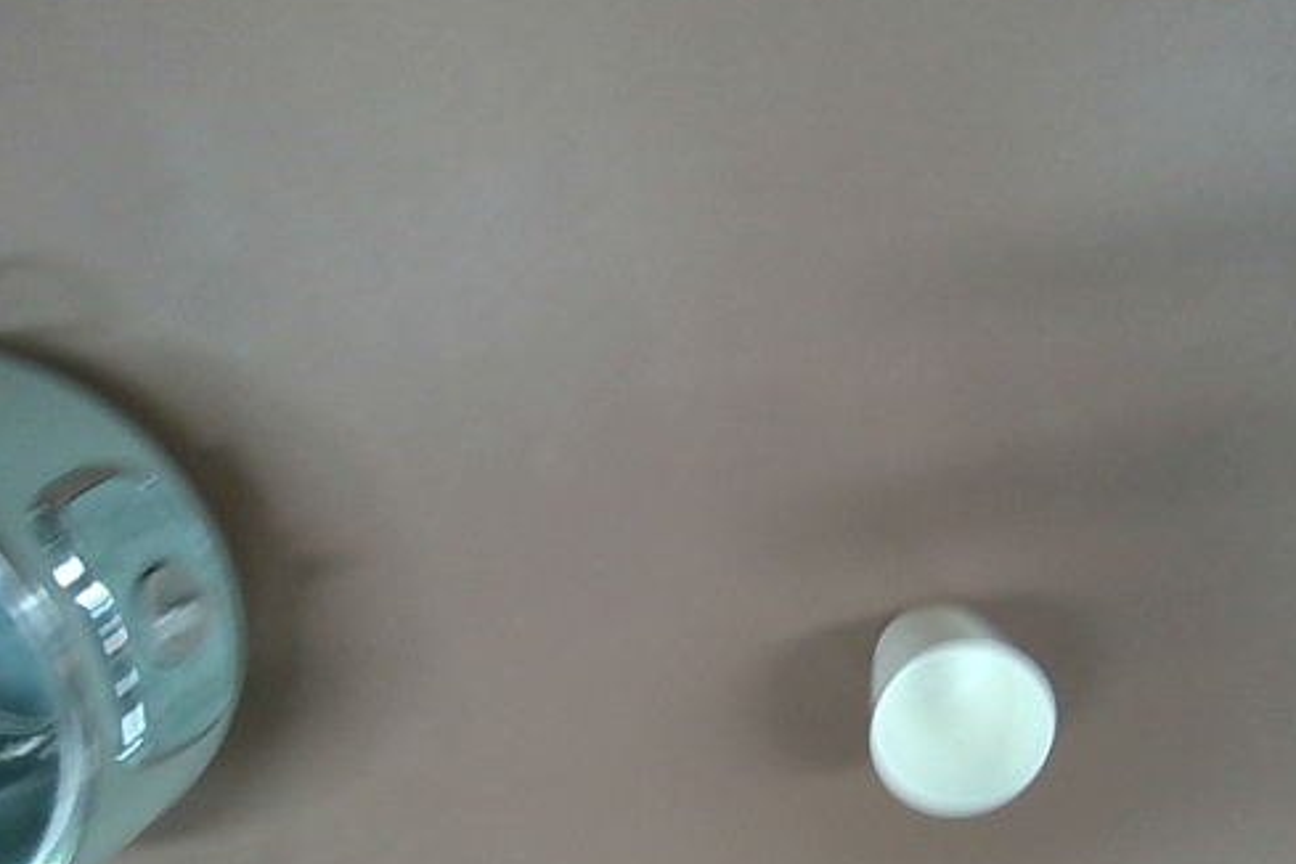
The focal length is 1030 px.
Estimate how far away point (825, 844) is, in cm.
54.3
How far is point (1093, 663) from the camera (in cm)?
51.5
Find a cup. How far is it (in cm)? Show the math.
Pixel: (960, 706)
Edge pixels: (873, 710), (1056, 710)
Apparent size = 1056 - 873 = 183 px
Actual size: about 7.9 cm
Depth = focal length * actual size / apparent size = 1030 * 7.9 / 183 = 44.5 cm
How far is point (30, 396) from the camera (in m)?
0.419
